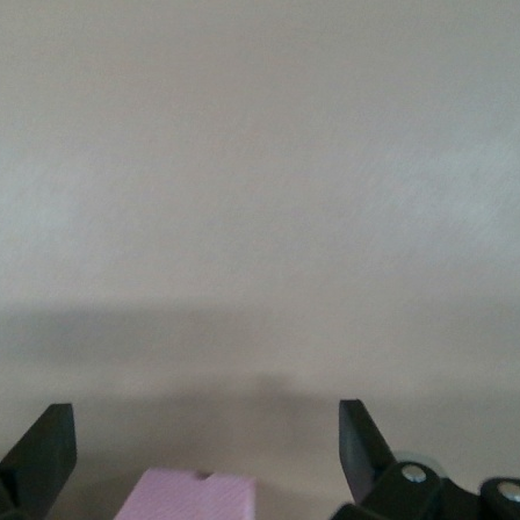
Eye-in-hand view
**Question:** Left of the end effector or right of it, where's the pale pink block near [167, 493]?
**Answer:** left

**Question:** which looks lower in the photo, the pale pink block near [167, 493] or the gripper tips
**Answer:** the pale pink block near [167, 493]

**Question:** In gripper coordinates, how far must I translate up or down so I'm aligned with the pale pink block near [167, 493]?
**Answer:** 3.0 inches down

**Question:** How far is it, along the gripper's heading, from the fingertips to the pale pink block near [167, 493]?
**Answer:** 2.3 inches

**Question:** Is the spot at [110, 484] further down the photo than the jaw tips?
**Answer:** yes

